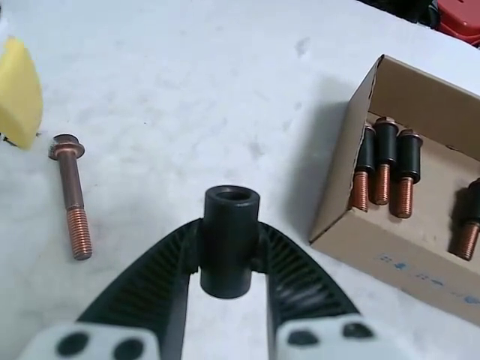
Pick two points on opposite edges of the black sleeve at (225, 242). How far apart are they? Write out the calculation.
True size ~ 2.4 cm
Endpoints: (199, 242), (265, 242)
Size in the image = 265 - 199 = 66 px
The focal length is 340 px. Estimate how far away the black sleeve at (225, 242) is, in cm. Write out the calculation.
Depth = focal length * true size / size in the image = 340 * 2.4 / 66 = 12.4 cm
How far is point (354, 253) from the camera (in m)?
0.18
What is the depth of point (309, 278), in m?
0.10
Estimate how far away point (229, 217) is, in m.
0.12
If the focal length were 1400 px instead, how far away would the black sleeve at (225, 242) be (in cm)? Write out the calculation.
Depth = focal length * true size / size in the image = 1400 * 2.4 / 66 = 50.9 cm
